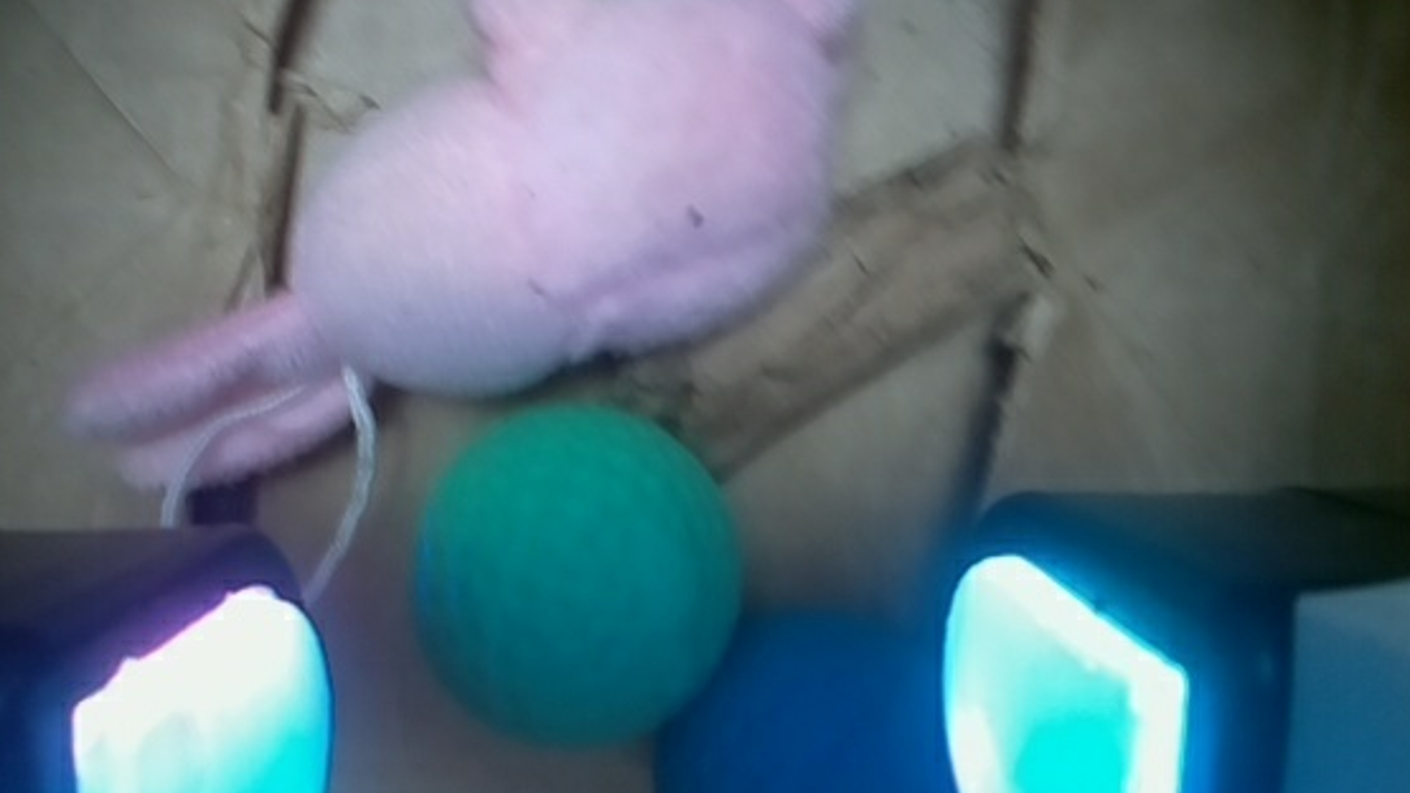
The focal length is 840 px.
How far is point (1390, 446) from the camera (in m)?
0.113
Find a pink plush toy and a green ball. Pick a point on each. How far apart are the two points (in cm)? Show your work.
Pink plush toy: at (605, 196), depth ≈ 8.3 cm
Green ball: at (575, 552), depth ≈ 8.9 cm
Difference across the image ≈ 3.7 cm
Depth difference = 8.9 − 8.3 = 0.6 cm
Straight-line distance = √(difference across the image² + depth difference²) = √(3.7² + 0.6²) = 3.7 cm
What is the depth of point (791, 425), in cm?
11.6
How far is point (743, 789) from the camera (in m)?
0.089
